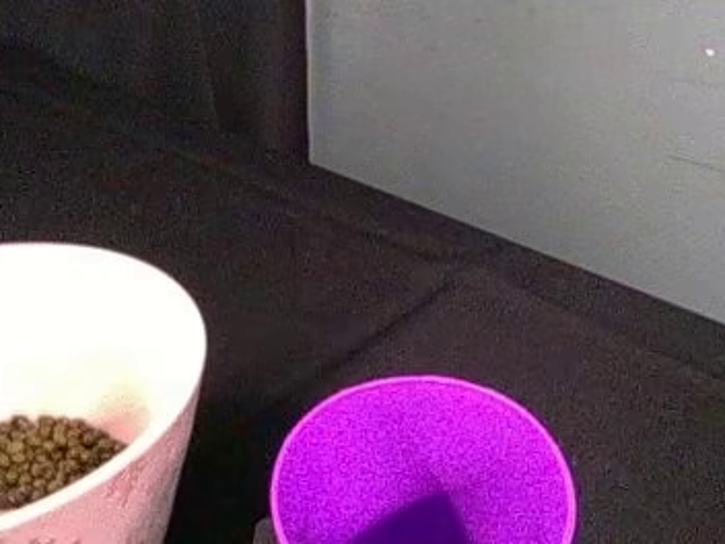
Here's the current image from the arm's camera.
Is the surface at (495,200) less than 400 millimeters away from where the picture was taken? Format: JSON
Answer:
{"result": false}
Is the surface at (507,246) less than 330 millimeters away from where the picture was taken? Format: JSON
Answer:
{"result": false}
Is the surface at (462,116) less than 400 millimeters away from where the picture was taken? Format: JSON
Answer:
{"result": false}
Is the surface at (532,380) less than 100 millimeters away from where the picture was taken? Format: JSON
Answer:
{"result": false}
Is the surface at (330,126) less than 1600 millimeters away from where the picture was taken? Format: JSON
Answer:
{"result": true}
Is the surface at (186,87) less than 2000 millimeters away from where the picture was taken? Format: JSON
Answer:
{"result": true}
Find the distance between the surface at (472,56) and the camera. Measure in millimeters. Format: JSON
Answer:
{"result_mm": 760}
